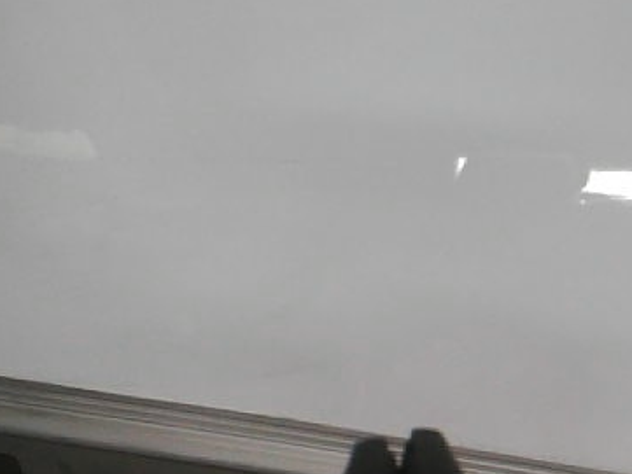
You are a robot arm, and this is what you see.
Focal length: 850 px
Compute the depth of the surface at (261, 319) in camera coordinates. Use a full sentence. In this image, the depth of the surface at (261, 319) is roughly 294 millimeters.
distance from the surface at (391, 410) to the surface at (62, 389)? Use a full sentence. The straight-line distance between the surface at (391, 410) and the surface at (62, 389) is 120 millimeters.
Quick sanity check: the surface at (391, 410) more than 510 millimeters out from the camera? No
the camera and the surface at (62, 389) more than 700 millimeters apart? No
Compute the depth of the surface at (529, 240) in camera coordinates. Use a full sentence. In camera coordinates, the surface at (529, 240) has a depth of 267 millimeters.
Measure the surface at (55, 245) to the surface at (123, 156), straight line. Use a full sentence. In the real scene, the surface at (55, 245) and the surface at (123, 156) are separated by 41 millimeters, point to point.
